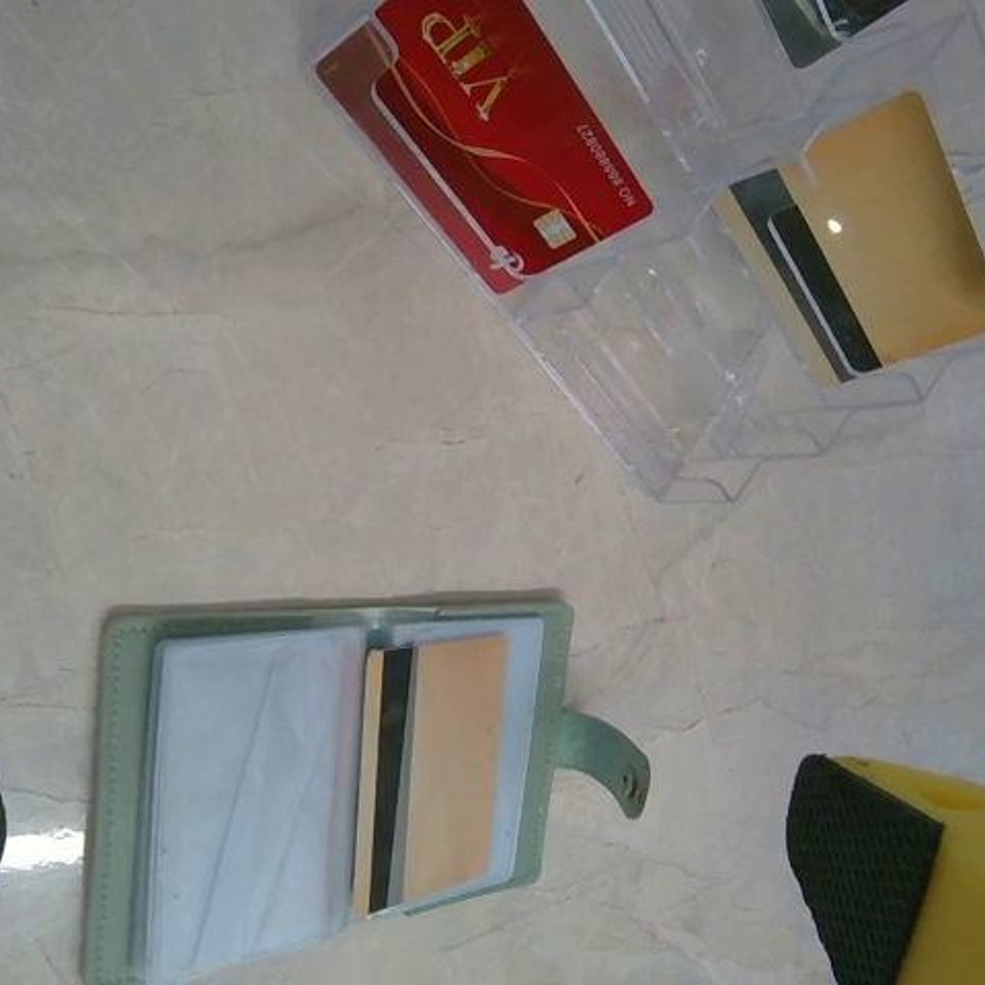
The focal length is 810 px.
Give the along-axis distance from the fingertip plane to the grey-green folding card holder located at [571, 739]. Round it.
Approximately 0.16 meters.
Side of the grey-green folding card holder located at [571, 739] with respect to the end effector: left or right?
Right.
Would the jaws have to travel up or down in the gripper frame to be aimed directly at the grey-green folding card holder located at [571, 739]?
Down.
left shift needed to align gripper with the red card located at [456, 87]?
Nope.
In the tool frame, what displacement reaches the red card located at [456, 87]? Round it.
Right 0.02 meters, up 0.08 meters and forward 0.16 meters.
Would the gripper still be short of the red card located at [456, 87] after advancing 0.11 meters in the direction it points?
Yep.
